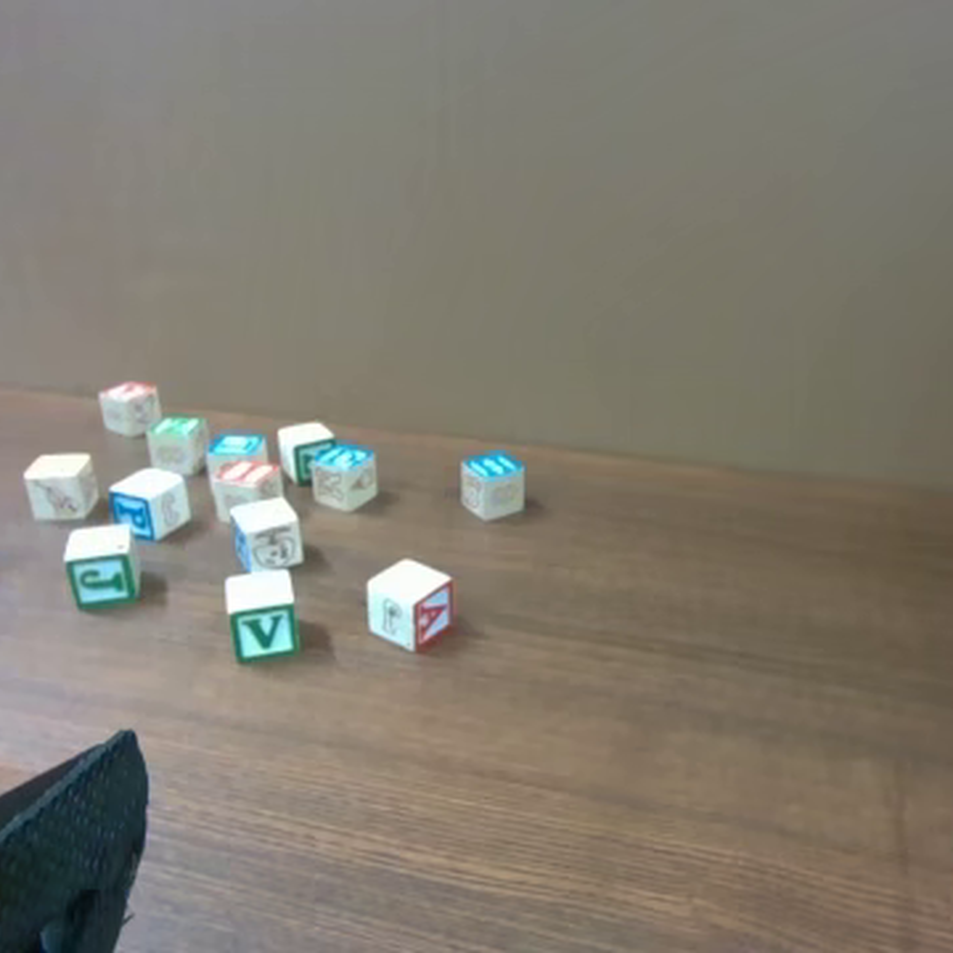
Width across the straddled cube at pixel column 101, row 567, please. Give it in metres. Answer in a sentence.
In reality, the straddled cube at pixel column 101, row 567 is 0.034 metres wide.
How far away does the cream top cube at pixel column 255, row 591 sit from the point where this was shot (metres)? Answer in a sentence.
From the lens, the cream top cube at pixel column 255, row 591 is about 0.399 metres away.
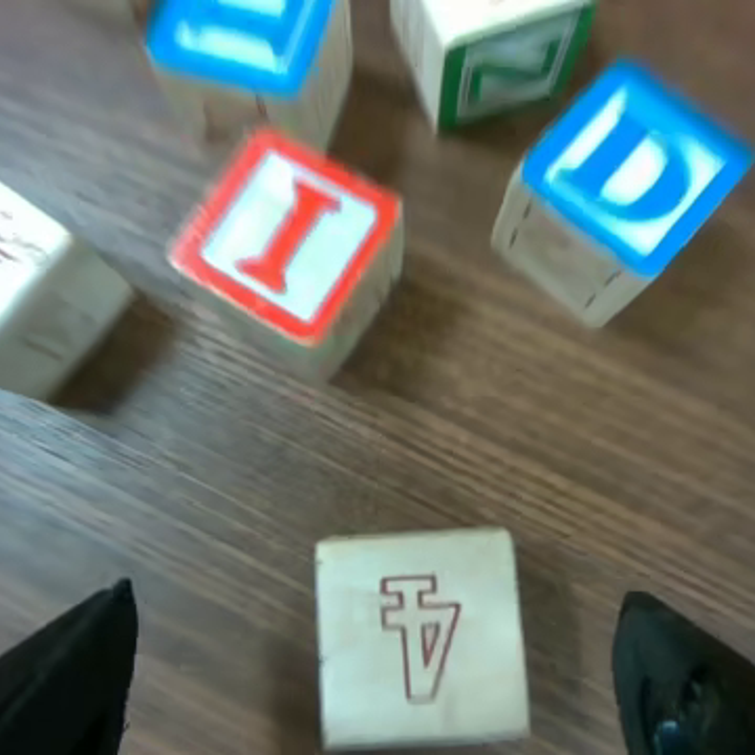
Width across the blue-printed cube at pixel column 626, row 177, please. Give it in metres. Answer in a sentence.
In reality, the blue-printed cube at pixel column 626, row 177 is 0.041 metres wide.
How far away does the blue-printed cube at pixel column 626, row 177 sit from the point where this was shot (metres)? Answer in a sentence.
From the lens, the blue-printed cube at pixel column 626, row 177 is about 0.114 metres away.
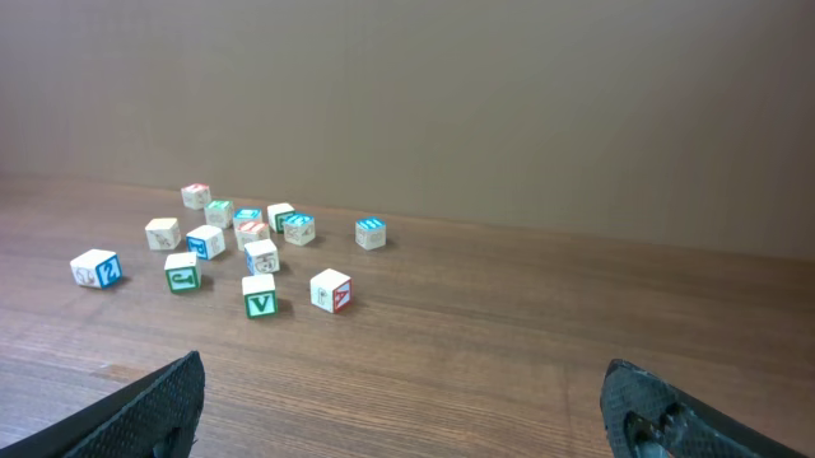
How far away does the cream top cube at pixel column 256, row 284 sit from the point where this was shot (metres)? Answer in a sentence.
From the lens, the cream top cube at pixel column 256, row 284 is about 0.399 metres away.
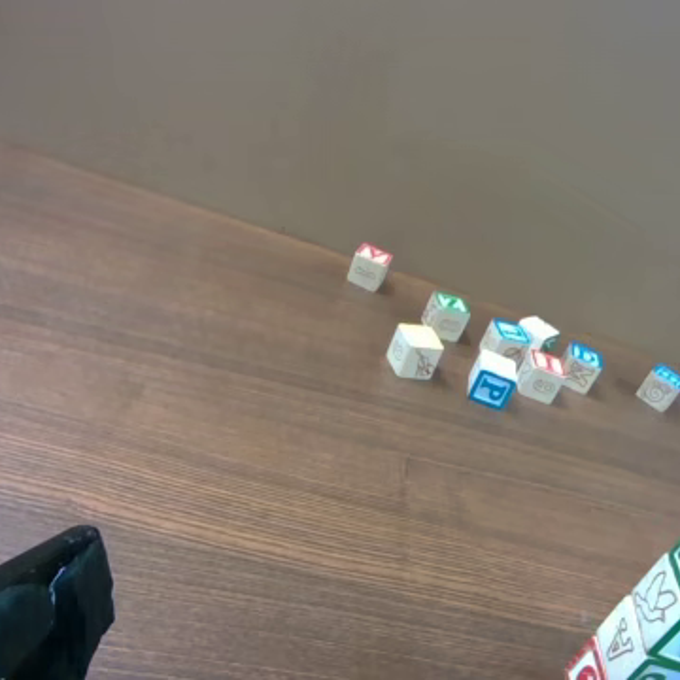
How far away does the blue-printed cube at pixel column 492, row 376 sit from the point where this was shot (metres)? Answer in a sentence.
From the lens, the blue-printed cube at pixel column 492, row 376 is about 0.469 metres away.
